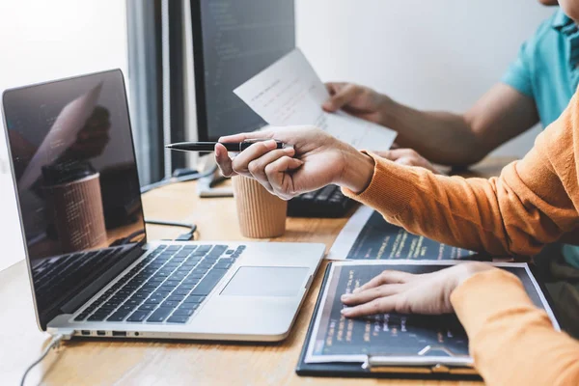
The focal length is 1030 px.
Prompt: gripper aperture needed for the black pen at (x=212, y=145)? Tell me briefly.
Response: Approximately 0.3 inches.

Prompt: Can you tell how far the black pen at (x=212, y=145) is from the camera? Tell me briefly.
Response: It's about 41.5 inches away.

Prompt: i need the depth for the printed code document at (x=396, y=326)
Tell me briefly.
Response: I'd say 36.1 inches.

